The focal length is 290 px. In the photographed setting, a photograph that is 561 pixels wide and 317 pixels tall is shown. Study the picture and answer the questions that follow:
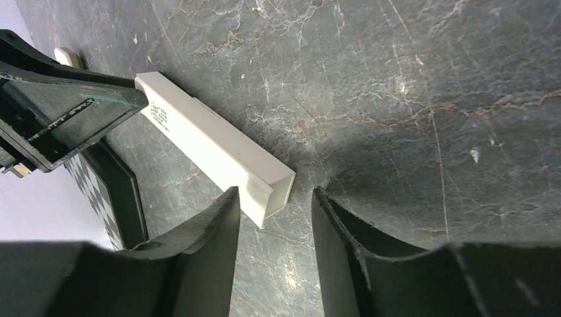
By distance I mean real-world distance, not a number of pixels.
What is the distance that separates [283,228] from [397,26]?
0.445ft

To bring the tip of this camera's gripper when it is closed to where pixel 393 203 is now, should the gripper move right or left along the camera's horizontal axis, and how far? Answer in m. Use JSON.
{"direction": "right", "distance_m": 0.052}

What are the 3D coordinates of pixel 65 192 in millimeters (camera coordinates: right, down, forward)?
(-521, 81, 692)

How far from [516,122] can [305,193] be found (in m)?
0.101

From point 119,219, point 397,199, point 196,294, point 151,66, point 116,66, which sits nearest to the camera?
point 196,294

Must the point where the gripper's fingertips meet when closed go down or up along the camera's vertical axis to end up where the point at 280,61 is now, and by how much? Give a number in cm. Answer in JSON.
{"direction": "up", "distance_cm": 6.6}

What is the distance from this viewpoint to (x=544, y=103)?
8.1cm

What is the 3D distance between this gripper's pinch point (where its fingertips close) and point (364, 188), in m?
0.045

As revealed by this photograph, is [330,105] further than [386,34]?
Yes

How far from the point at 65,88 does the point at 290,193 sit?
0.552 feet

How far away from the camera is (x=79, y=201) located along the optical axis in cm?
71.3

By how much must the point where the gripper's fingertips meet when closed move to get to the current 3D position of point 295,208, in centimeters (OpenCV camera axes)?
(1.2, 1.3, 2.5)

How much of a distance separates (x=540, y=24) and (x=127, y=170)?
1.414 feet

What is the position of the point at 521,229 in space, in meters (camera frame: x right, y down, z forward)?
(0.082, 0.024, 0.095)

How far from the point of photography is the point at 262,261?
0.739 feet

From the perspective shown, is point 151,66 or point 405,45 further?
point 151,66

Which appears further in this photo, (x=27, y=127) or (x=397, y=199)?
(x=27, y=127)

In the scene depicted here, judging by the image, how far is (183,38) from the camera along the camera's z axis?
19.5 cm

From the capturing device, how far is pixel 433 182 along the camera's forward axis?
11.1cm

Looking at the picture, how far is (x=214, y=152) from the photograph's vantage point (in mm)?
168

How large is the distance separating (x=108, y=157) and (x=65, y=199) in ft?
1.316

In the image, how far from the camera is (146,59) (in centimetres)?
24.5

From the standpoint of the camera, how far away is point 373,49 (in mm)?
109

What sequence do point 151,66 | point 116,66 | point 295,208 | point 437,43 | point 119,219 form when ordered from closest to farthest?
point 437,43, point 295,208, point 151,66, point 116,66, point 119,219

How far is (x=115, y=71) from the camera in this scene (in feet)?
1.006

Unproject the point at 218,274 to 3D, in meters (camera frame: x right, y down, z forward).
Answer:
(-0.019, 0.036, 0.088)

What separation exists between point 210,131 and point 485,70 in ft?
0.452
